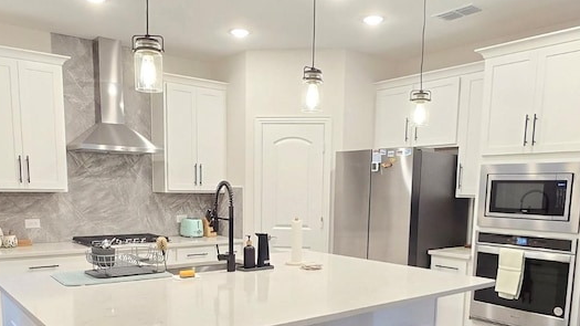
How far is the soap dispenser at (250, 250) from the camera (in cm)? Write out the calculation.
Opposite edges: (248, 236), (249, 269)
True size ≈ 19.6 cm
Size in pixels = √((249 - 248)² + (269 - 236)²) = 33 px
Focal length ≈ 480 px
Depth = focal length · true size / size in pixels = 480 · 19.6 / 33 = 285.1 cm
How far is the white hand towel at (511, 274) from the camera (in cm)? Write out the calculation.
Opposite edges: (512, 248), (506, 300)
True size ≈ 38.7 cm
Size in pixels = √((512 - 506)² + (300 - 248)²) = 52 px
Depth = focal length · true size / size in pixels = 480 · 38.7 / 52 = 357.2 cm
